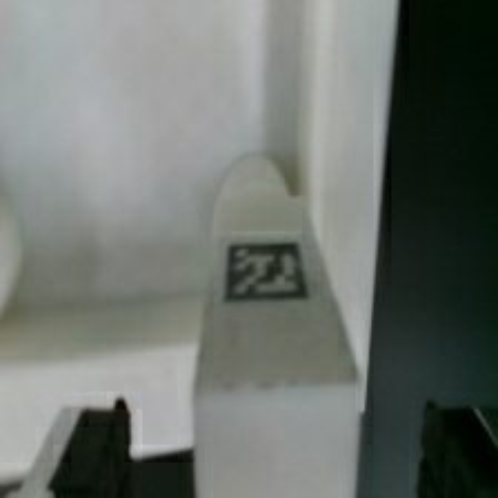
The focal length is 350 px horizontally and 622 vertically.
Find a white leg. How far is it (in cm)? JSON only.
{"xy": [279, 334], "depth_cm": 7.7}
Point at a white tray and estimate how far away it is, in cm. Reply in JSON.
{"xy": [90, 201], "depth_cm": 14.8}
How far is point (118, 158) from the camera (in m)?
0.14
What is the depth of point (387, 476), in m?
0.20
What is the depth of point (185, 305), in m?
0.15
